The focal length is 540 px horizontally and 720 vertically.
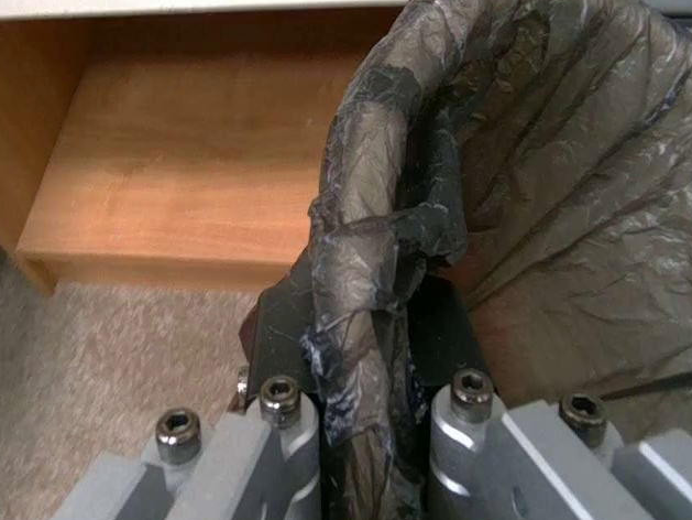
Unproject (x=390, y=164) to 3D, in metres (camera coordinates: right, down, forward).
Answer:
(0.010, -0.016, 0.124)

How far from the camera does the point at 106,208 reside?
460 mm

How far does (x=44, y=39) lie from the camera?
46.7 centimetres

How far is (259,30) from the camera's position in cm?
54.1

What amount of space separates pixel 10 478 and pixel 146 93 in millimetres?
284

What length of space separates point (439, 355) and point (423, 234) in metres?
0.023

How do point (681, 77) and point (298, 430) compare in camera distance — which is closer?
point (298, 430)

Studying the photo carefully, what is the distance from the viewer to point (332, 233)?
0.117 meters

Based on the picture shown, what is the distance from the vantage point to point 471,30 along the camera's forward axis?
148 mm

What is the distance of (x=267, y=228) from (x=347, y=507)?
0.350m

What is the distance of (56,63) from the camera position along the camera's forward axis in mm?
486

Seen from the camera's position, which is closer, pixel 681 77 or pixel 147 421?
pixel 681 77

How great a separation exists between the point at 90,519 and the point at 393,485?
0.176ft

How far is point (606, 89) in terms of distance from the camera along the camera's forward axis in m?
0.184

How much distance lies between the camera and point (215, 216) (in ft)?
1.484

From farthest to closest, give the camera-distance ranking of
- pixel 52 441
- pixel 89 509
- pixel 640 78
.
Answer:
pixel 52 441
pixel 640 78
pixel 89 509

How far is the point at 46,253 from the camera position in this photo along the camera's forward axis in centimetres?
44.7

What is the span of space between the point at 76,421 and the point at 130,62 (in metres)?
0.267

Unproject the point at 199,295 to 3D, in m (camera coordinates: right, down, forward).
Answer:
(-0.137, 0.025, 0.495)

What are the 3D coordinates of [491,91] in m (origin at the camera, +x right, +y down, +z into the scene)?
(0.045, -0.040, 0.171)

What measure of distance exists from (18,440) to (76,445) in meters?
0.054

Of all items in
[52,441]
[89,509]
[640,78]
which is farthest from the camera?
[52,441]

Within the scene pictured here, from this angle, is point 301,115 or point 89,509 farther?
point 301,115
